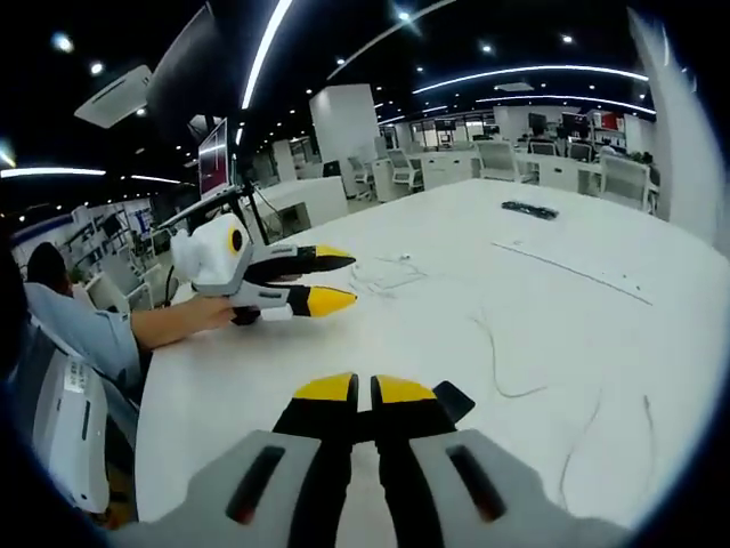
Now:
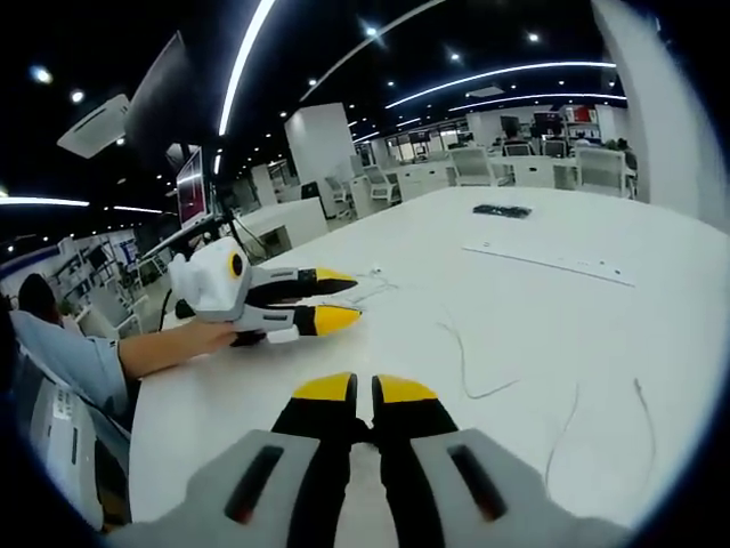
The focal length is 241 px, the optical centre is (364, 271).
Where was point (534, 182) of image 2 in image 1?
[558, 183]
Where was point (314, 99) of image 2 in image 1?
[341, 79]
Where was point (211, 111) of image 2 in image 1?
[236, 83]
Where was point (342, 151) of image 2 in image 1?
[366, 132]
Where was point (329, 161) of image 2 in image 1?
[352, 141]
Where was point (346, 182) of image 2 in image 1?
[368, 163]
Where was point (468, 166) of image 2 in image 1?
[493, 159]
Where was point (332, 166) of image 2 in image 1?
[355, 146]
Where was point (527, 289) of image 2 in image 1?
[554, 293]
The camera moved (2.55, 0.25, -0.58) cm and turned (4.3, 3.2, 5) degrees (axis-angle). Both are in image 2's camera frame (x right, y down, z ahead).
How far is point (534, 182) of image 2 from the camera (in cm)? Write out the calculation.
Same point in image 1: (558, 183)
Lens distortion: too large to triangulate
Depth ≈ 174.4 cm
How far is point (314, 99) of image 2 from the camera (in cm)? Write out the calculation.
Same point in image 1: (341, 79)
Lens distortion: too large to triangulate
Depth ≈ 419.0 cm
